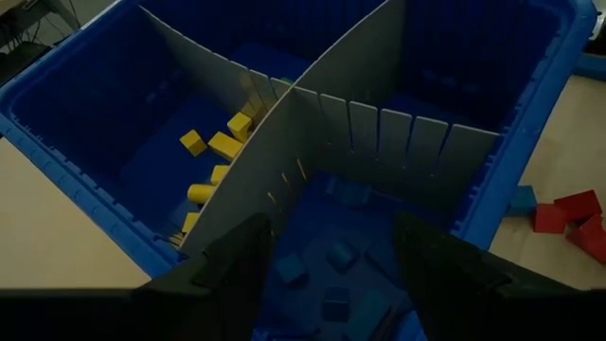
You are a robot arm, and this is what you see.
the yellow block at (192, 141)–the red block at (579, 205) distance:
56 centimetres
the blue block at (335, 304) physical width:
3 centimetres
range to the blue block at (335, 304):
37 centimetres
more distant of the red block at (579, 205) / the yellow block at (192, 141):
the yellow block
